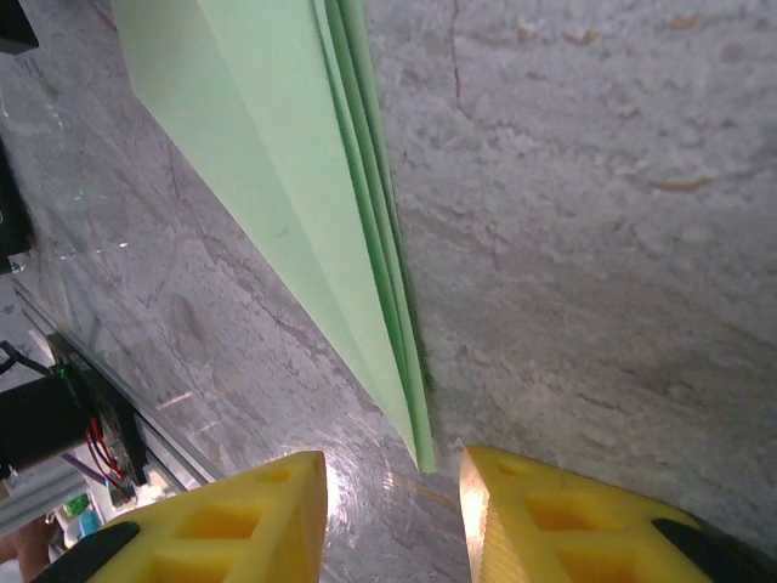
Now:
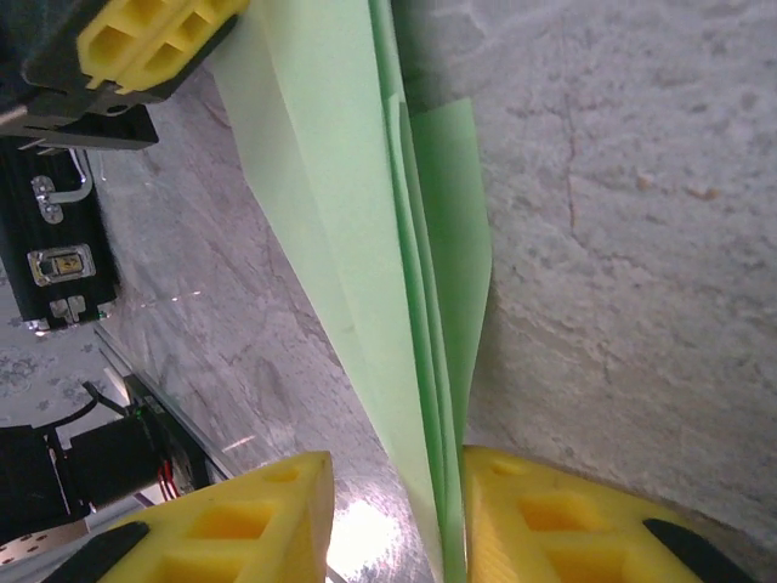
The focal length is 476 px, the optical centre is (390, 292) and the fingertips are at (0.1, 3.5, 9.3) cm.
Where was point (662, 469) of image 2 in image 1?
[547, 354]
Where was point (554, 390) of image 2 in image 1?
[447, 285]
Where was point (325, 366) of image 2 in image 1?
[235, 293]
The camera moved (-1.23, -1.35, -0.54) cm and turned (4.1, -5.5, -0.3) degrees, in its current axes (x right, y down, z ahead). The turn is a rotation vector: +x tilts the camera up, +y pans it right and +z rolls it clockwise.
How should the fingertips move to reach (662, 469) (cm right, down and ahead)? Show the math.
In image 1: (547, 354)
Lens distortion: small
Without the rotation = (547, 354) rotated by (-4.1, 5.5, 0.3) degrees = (601, 393)
Shift in y = 393 − 469 = -76 px
Pixels from centre = 393 − 292 = 101 px
Depth = (focal length × move down − pixels from centre × move ahead) / shift = (476 × (-1.35) − 101 × (-0.54)) / (-76) = (-642.6 − (-54.54)) / (-76) = -588.06 / (-76) = 7.7 cm
Right of the camera = (x − centre x) × depth / focal length = (662 − 390) × 7.7 / 476 = 4.4 cm
Down from the camera = (y − centre y) × depth / focal length = (469 − 292) × 7.7 / 476 = 2.9 cm
Offset = (right, down, depth) − fingertips = (4.4, 2.9, 7.7) − (0.1, 3.5, 9.3) = (4.3, -0.6, -1.6) cm
Is that point where the fingertips would close? maybe
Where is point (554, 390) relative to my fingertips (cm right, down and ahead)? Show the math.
In image 1: (447, 285)
Lens distortion: small
Without the rotation = (447, 285) rotated by (-4.1, 5.5, 0.3) degrees = (494, 320)
Shift in y = 320 − 390 = -70 px
Pixels from centre = 320 − 292 = 28 px
Depth = (focal length × move down − pixels from centre × move ahead) / shift = (476 × (-1.35) − 28 × (-0.54)) / (-70) = (-642.6 − (-15.12)) / (-70) = -627.48 / (-70) = 9.0 cm
Right of the camera = (x − centre x) × depth / focal length = (554 − 390) × 9.0 / 476 = 3.1 cm
Down from the camera = (y − centre y) × depth / focal length = (390 − 292) × 9.0 / 476 = 1.9 cm
Offset = (right, down, depth) − fingertips = (3.1, 1.9, 9.0) − (0.1, 3.5, 9.3) = (3.0, -1.6, -0.3) cm
Is that point where the fingertips would close? maybe
